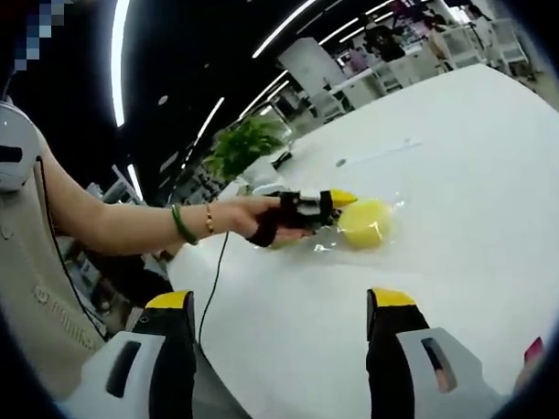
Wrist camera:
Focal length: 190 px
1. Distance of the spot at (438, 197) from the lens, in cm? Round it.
Around 22 cm
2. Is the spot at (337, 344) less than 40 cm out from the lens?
Yes
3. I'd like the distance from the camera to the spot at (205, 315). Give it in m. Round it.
Around 0.42 m
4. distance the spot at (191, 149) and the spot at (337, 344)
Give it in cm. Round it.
Around 586 cm
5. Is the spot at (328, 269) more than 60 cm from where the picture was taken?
No
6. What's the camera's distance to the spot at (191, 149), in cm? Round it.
Around 506 cm
